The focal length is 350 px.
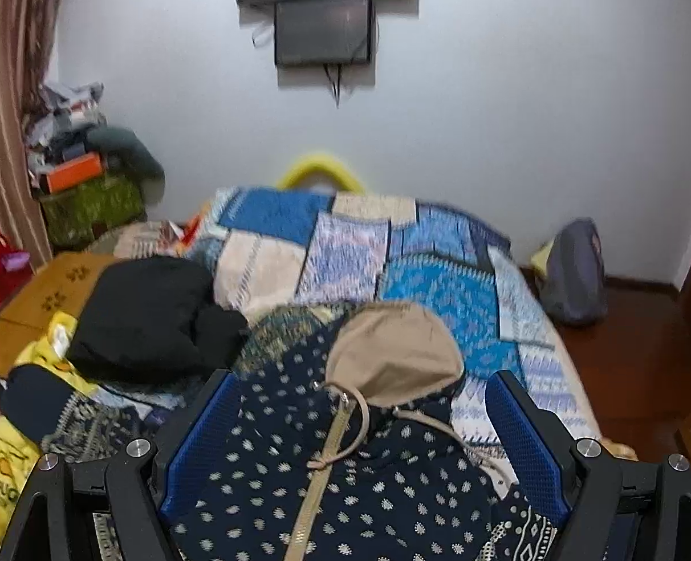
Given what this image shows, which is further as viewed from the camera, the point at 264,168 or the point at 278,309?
the point at 264,168

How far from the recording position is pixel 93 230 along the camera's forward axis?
1.108 meters

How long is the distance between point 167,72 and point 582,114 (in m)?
1.900

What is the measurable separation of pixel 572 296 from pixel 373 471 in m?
1.315

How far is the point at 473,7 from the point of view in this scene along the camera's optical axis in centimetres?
100.0

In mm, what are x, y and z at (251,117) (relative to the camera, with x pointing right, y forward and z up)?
(-422, 1394, 720)

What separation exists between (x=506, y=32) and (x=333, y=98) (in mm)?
781

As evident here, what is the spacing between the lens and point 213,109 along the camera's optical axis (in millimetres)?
1387

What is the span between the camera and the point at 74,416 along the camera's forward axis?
361mm

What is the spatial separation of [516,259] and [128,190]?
1966mm

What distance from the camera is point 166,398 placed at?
44.8 centimetres

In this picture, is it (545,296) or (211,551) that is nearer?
(211,551)

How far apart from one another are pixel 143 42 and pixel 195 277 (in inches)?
59.65

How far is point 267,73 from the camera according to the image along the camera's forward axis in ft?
4.199

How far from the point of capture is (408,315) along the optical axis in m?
0.483

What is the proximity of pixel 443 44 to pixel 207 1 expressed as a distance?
1055mm

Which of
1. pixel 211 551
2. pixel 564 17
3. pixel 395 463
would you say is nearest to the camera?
pixel 211 551

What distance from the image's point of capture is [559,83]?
42.92 inches

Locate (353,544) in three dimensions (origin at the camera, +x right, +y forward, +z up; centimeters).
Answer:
(0.4, 23.2, -22.0)

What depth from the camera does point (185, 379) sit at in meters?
0.484

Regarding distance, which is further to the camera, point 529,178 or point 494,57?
point 529,178

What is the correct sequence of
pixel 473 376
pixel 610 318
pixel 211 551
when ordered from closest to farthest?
1. pixel 211 551
2. pixel 473 376
3. pixel 610 318

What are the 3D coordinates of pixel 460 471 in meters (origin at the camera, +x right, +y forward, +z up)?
(0.119, 0.313, -0.199)
